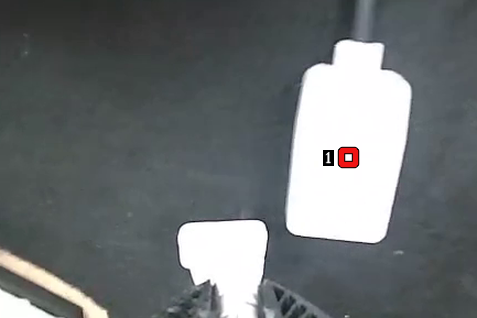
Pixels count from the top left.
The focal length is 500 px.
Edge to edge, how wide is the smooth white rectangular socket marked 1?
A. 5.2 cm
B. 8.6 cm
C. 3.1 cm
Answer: C
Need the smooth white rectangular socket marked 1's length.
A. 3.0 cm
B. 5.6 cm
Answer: B
